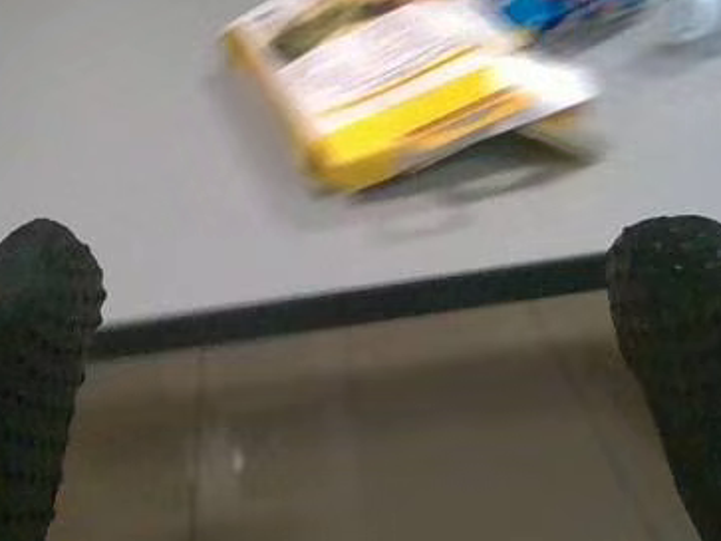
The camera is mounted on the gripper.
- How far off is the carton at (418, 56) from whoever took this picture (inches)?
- Roughly 13.1 inches
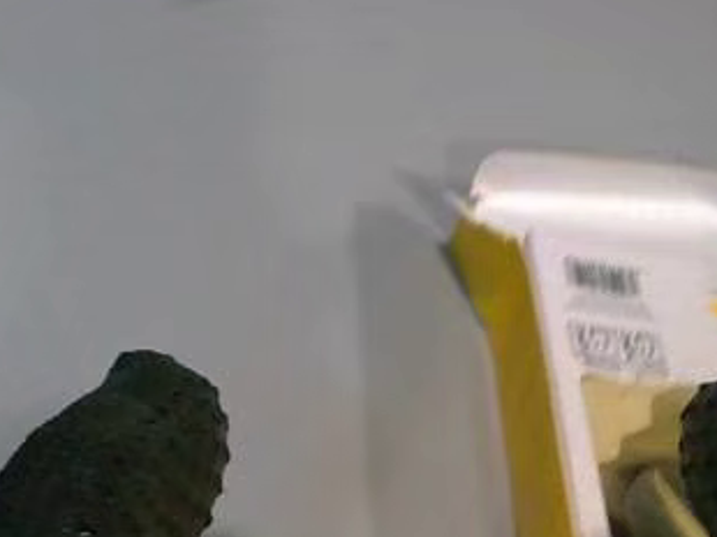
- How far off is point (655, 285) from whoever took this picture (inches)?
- Roughly 7.5 inches
